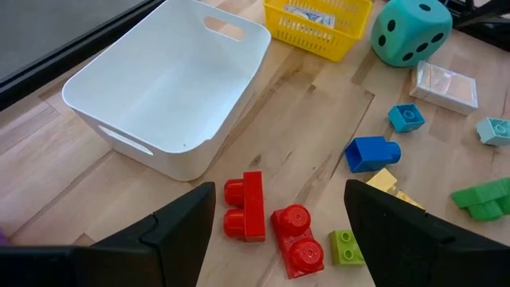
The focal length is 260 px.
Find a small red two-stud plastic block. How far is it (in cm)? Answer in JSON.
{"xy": [243, 220], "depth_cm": 24.0}
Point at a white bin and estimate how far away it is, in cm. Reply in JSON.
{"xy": [158, 94], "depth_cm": 33.3}
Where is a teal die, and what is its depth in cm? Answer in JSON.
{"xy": [411, 28], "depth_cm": 36.7}
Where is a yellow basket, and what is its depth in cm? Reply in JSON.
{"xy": [323, 40], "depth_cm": 38.0}
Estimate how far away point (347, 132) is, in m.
0.342
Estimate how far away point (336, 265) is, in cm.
25.3
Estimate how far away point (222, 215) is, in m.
0.269
